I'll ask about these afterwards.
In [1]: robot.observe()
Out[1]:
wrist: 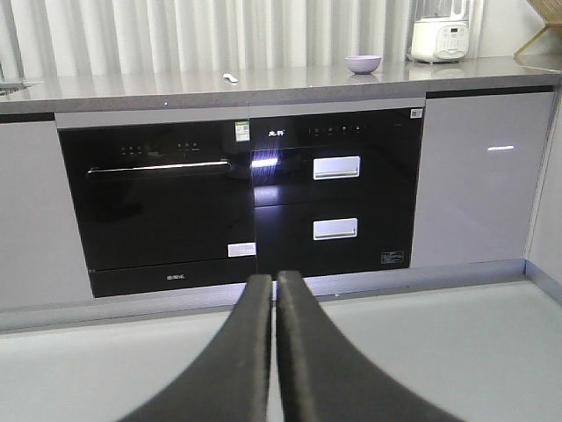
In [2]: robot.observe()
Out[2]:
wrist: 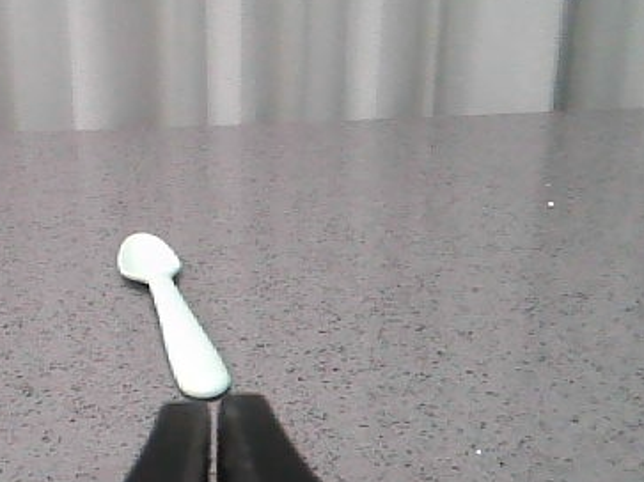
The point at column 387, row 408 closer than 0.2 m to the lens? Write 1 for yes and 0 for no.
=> 0
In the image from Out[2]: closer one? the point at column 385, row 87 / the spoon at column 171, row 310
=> the spoon at column 171, row 310
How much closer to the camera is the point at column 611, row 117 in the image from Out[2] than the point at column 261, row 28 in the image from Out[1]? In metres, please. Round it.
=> 1.1 m
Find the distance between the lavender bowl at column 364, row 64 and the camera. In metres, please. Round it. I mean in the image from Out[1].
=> 1.6 m
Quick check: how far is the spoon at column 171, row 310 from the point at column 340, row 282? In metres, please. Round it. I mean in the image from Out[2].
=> 0.1 m
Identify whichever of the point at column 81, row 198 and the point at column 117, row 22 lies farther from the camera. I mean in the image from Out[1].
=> the point at column 117, row 22
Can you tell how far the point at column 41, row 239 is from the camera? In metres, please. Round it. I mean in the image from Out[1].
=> 1.4 m
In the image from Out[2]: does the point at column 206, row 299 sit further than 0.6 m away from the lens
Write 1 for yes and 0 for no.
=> 0
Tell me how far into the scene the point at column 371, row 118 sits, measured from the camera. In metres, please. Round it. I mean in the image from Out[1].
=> 1.4 m
